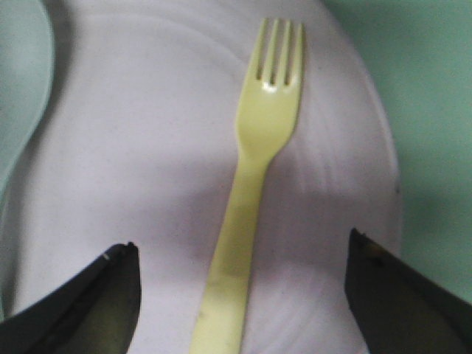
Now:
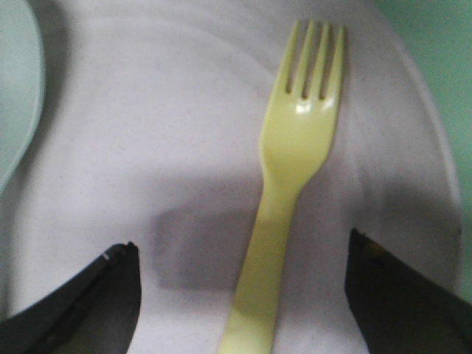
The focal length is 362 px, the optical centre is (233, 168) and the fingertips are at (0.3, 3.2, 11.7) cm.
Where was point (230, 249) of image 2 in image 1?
[210, 216]
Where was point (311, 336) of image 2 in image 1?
[282, 290]
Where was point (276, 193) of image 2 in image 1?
[249, 166]
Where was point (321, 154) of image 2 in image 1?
[287, 131]
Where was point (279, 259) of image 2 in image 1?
[252, 223]
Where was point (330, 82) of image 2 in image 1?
[293, 70]
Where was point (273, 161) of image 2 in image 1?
[246, 138]
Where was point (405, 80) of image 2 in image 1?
[353, 68]
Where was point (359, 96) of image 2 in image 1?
[317, 82]
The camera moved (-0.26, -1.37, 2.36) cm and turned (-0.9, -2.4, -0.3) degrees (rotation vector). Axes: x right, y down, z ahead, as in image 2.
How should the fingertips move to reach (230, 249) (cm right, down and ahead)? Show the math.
Same point in image 1: (210, 216)
Lens distortion: small
Without the rotation = (210, 216) rotated by (0.9, 2.4, 0.3) degrees = (225, 210)
Disparity in y = 210 - 249 = -39 px
Pixels from centre = 210 - 168 = 42 px
Depth = (focal length · move down - pixels from centre · move ahead) / disparity = (362 · (-1.37) - 42 · 2.36) / (-39) = (-495.94 - 99.12) / (-39) = -595.06 / (-39) = 15.3 cm
Right of the camera = (x - centre x) · depth / focal length = (230 - 233) · 15.3 / 362 = -0.1 cm
Down from the camera = (y - centre y) · depth / focal length = (249 - 168) · 15.3 / 362 = 3.4 cm
Offset = (right, down, depth) - fingertips = (-0.1, 3.4, 15.3) - (0.3, 3.2, 11.7) = (-0.4, 0.2, 3.6) cm
Would closing now pinch that exact spot? no
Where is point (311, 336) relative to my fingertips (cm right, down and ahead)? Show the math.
Same point in image 1: (282, 290)
Lens distortion: small
Without the rotation = (282, 290) rotated by (0.9, 2.4, 0.3) degrees = (297, 285)
Disparity in y = 285 - 336 = -51 px
Pixels from centre = 285 - 168 = 117 px
Depth = (focal length · move down - pixels from centre · move ahead) / disparity = (362 · (-1.37) - 117 · 2.36) / (-51) = (-495.94 - 276.12) / (-51) = -772.06 / (-51) = 15.1 cm
Right of the camera = (x - centre x) · depth / focal length = (311 - 233) · 15.1 / 362 = 3.3 cm
Down from the camera = (y - centre y) · depth / focal length = (336 - 168) · 15.1 / 362 = 7.0 cm
Offset = (right, down, depth) - fingertips = (3.3, 7.0, 15.1) - (0.3, 3.2, 11.7) = (3.0, 3.8, 3.4) cm
Would closing now pinch that exact spot? no
